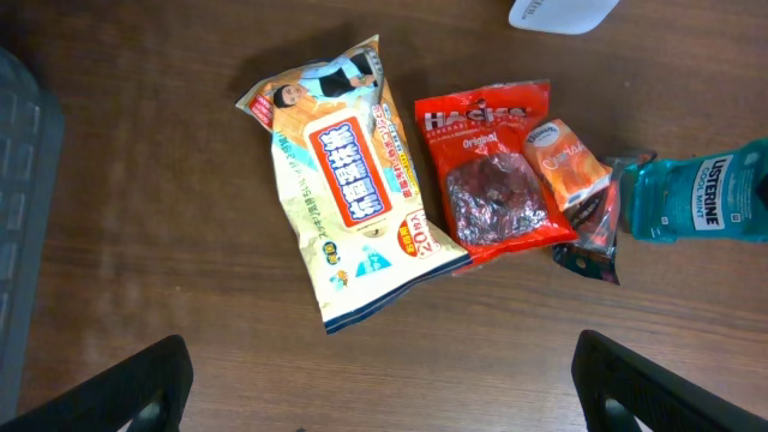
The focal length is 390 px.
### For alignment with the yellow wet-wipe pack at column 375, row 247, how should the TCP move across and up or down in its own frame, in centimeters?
Left by 0.8 centimeters, then down by 9.6 centimeters.

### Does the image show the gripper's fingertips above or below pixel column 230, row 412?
Above.

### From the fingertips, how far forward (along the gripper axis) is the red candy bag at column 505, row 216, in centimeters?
22.3 centimeters.

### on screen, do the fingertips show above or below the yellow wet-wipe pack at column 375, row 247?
Below.

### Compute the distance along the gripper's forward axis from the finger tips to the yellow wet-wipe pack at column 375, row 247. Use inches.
8.4 inches.

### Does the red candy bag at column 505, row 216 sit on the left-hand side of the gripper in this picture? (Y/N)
N.

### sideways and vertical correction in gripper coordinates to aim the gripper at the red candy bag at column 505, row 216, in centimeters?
Right by 10.2 centimeters, then down by 7.2 centimeters.

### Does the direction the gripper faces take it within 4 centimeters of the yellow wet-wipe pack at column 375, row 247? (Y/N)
N.

